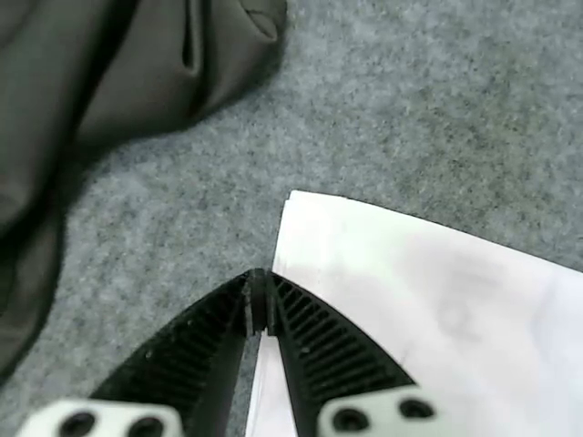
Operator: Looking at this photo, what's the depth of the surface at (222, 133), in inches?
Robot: 5.5 inches
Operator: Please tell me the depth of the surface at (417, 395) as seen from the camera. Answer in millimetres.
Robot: 77 millimetres
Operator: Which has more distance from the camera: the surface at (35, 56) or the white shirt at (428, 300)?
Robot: the white shirt at (428, 300)
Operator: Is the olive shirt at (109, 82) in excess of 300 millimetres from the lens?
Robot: no
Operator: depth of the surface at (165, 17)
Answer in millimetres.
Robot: 132 millimetres
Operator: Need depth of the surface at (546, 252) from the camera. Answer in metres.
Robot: 0.153 metres
